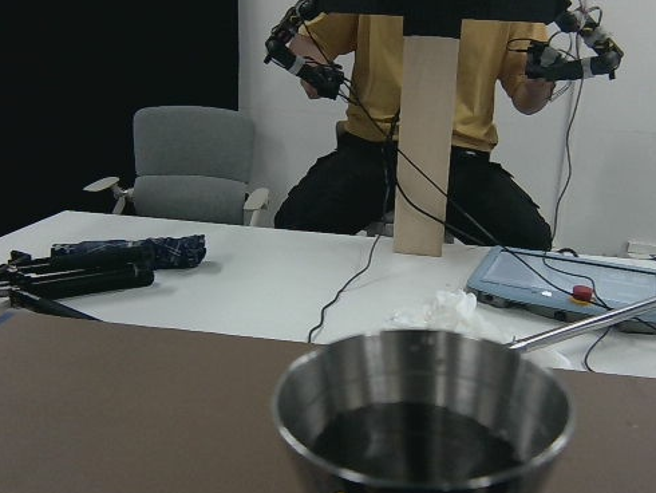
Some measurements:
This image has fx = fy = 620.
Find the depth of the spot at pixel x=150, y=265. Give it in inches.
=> Around 38.2 inches.
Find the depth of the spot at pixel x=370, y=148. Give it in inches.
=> Around 58.9 inches.
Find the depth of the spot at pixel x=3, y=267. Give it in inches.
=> Around 36.8 inches.
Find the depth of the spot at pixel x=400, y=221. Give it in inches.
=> Around 45.5 inches.
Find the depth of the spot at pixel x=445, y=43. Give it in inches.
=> Around 41.8 inches.
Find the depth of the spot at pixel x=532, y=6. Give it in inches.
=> Around 39.8 inches.
